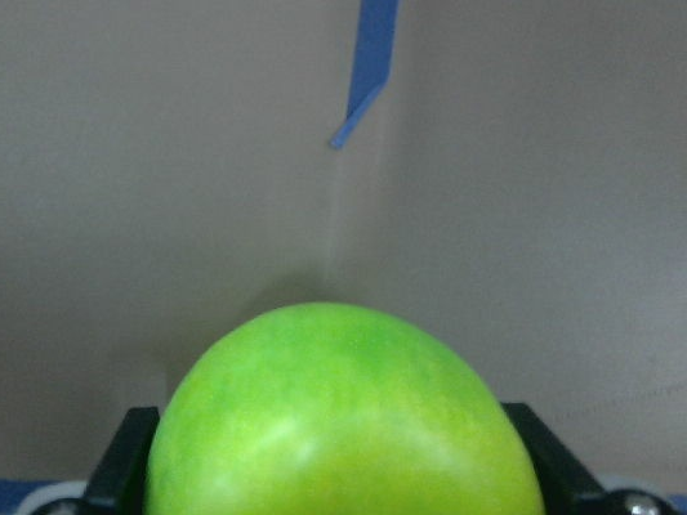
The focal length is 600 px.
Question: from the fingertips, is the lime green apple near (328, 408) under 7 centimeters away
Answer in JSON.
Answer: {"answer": true}

